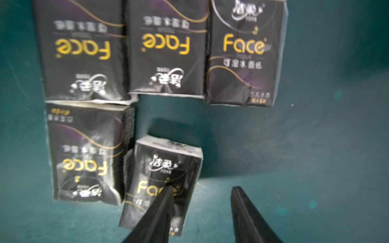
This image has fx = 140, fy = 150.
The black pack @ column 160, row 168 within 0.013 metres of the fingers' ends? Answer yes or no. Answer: no
